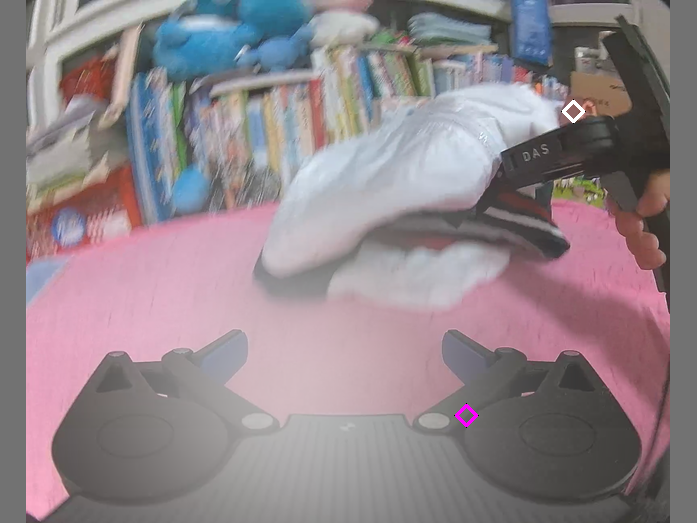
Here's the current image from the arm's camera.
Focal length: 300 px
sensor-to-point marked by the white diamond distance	0.421 metres
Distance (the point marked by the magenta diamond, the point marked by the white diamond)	0.655 metres
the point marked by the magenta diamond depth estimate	0.061 metres
